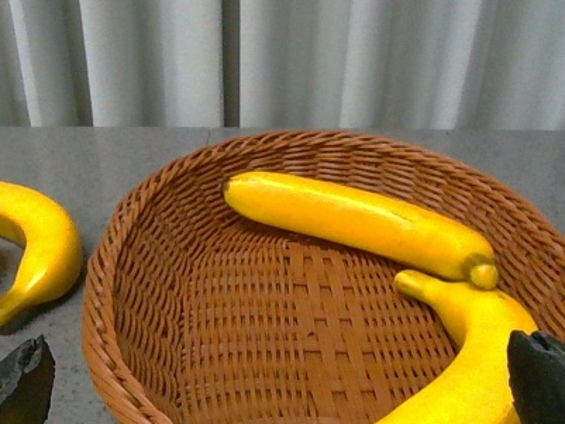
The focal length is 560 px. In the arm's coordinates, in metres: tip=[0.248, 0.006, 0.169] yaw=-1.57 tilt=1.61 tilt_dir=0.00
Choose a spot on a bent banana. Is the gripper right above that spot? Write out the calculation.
Bent banana: pixel (390, 227)
Going straight down, the gripper lands: below the picture
Offset right in the picture ≈ 0.100 m
Offset up in the picture ≈ 0.240 m
Picture right, in the arm's axes = (cos(yaw), sin(yaw)) = (cos(-1.57), sin(-1.57)) = (0.001, -1.000)
Picture up, in the arm's axes = (-sin(yaw), cos(yaw)) = (1.000, 0.001)
Move = offset right * picture right + offset up * picture up = 0.100 * (0.001, -1.000) + 0.240 * (1.000, 0.001) = (0.240, -0.100) m
New position = tip + move = (0.248, 0.006) + (0.240, -0.100) = (0.488, -0.094) m
Length of the move = sqrt(0.240^2 + (-0.100)^2) = 0.260 m
Lined up (within 0.02 m)? 0.260 >= 0.02, so no
